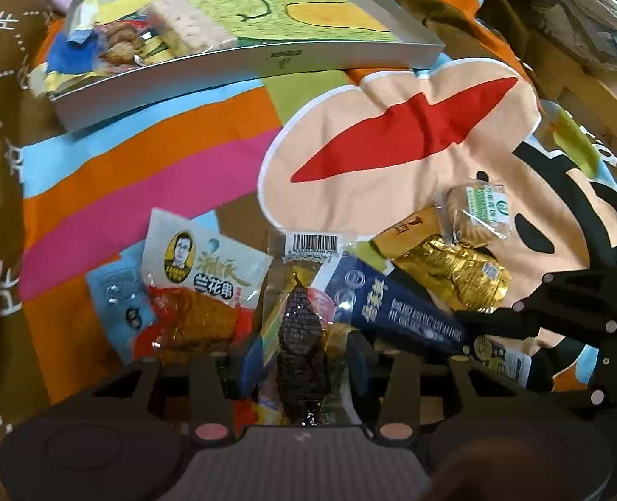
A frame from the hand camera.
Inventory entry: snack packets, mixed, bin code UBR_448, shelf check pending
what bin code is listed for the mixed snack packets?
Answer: The bin code listed is UBR_448.
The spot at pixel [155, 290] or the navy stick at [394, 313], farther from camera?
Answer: the navy stick at [394, 313]
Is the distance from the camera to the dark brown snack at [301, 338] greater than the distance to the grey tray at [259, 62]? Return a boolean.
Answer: false
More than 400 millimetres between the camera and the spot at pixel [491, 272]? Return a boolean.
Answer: false
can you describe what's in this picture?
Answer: A black gripper is positioned over several packaged snacks on a colourful patterned cloth, with a tray holding more packets behind them.
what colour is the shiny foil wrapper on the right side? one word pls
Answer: Gold
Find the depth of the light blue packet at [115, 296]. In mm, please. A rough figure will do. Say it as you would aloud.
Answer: one hundred twenty-eight millimetres
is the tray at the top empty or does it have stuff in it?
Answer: It has some packets in it.
